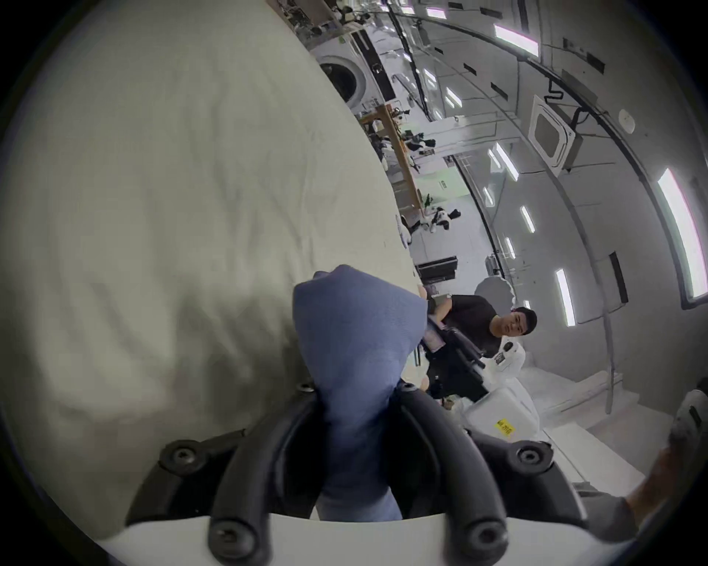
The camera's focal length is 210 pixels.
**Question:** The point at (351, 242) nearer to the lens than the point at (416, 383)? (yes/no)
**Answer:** yes

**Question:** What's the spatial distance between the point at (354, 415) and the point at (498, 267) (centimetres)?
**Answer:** 974.4 cm

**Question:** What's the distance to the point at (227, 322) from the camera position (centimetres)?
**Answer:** 10.8 cm

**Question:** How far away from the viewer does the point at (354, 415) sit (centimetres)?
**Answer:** 7.6 cm

